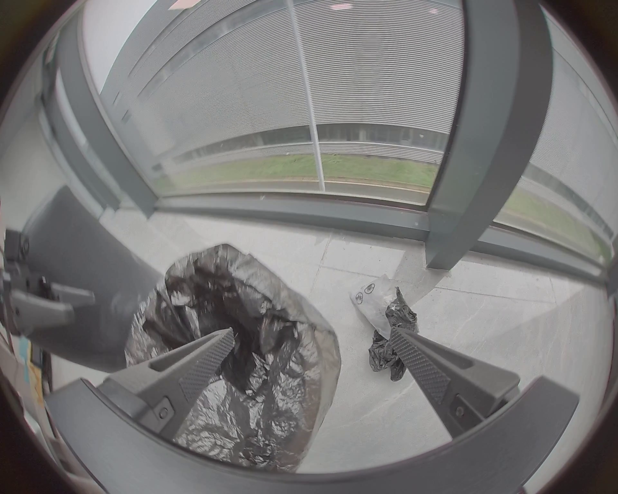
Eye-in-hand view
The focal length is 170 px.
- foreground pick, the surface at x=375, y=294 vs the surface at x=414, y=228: the surface at x=375, y=294
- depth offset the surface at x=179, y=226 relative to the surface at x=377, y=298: 388 mm
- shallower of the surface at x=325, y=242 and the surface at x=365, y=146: the surface at x=365, y=146
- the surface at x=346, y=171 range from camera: 422 mm
